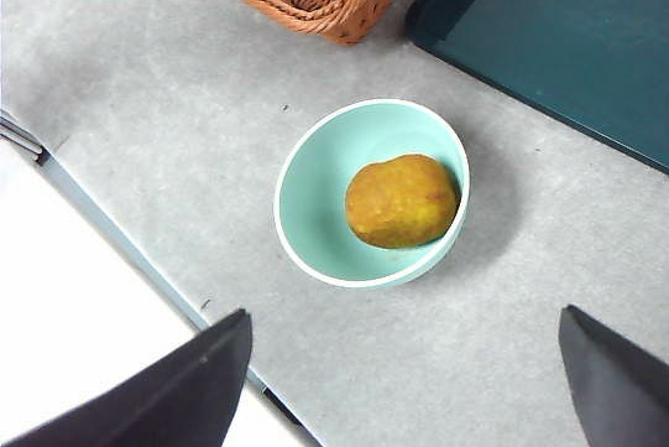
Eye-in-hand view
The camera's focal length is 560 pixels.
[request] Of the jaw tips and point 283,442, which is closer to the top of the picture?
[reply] the jaw tips
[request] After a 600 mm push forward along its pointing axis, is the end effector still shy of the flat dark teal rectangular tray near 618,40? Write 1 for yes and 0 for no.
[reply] 0
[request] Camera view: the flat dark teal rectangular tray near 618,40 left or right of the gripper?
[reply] right
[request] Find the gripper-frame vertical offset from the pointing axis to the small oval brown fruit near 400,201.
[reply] down 52 mm
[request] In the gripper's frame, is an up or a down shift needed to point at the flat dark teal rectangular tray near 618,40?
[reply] up
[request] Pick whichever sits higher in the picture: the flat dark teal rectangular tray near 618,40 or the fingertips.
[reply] the flat dark teal rectangular tray near 618,40
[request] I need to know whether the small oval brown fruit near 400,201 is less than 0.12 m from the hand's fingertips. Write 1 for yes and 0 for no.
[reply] 0
